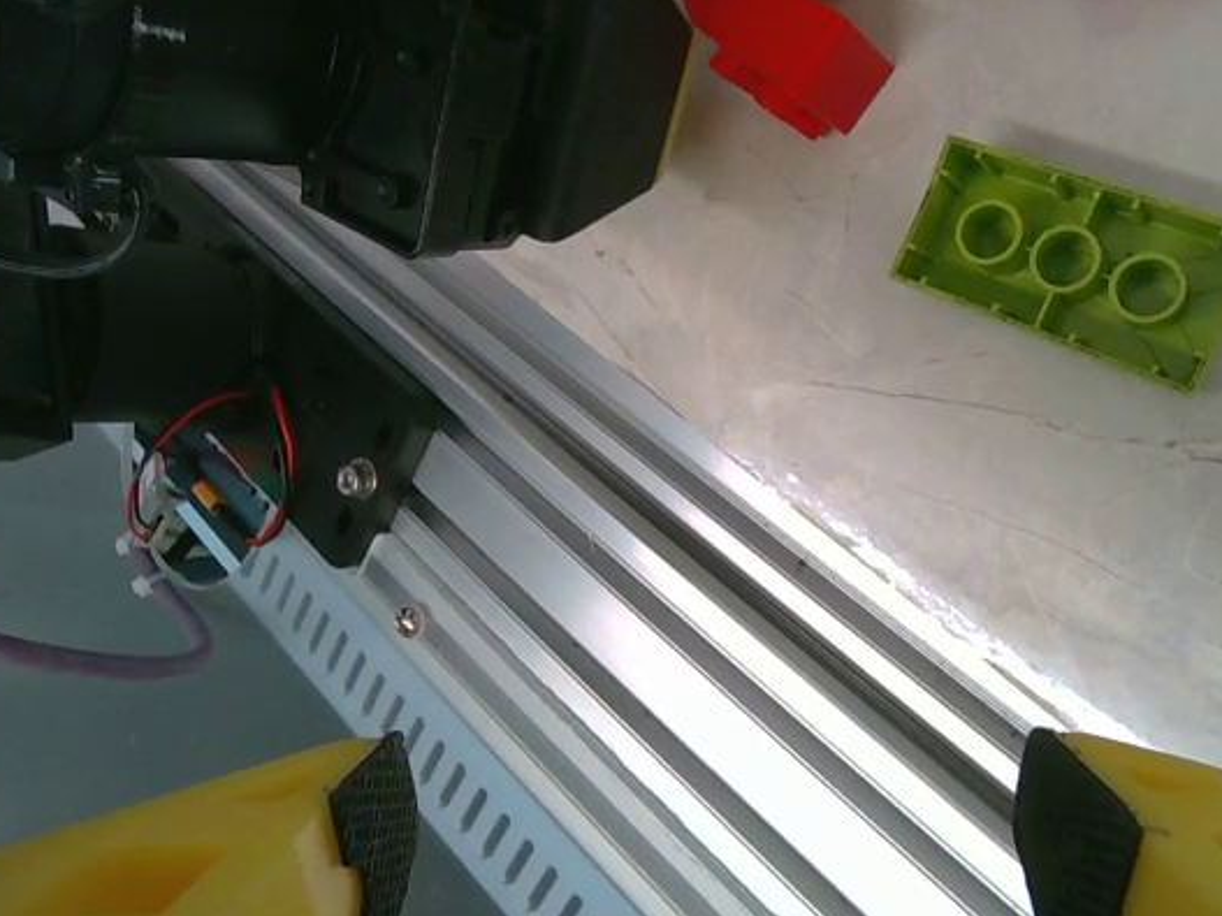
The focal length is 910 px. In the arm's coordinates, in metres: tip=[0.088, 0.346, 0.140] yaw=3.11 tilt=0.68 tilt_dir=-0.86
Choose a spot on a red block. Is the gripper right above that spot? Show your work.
Red block: at (784, 47)
Where the gripper would land: (991, 602)
Offset right in the picture ~ -0.033 m
Offset up in the picture ~ 0.122 m
Picture right, in the arm's axes = (cos(yaw), sin(yaw)) = (cos(3.11), sin(3.11)) = (-1.000, 0.032)
Picture up, in the arm's axes = (-sin(yaw), cos(yaw)) = (-0.032, -1.000)
Move = offset right * picture right + offset up * picture up = -0.033 * (-1.000, 0.032) + 0.122 * (-0.032, -1.000) = (0.029, -0.123) m
Target = tip + move = (0.088, 0.346) + (0.029, -0.123) = (0.117, 0.223) m
Distance to move = sqrt(0.029**2 + (-0.123)**2) = 0.126 m
Lined up (within 0.02 m)? 0.126 >= 0.02, so no
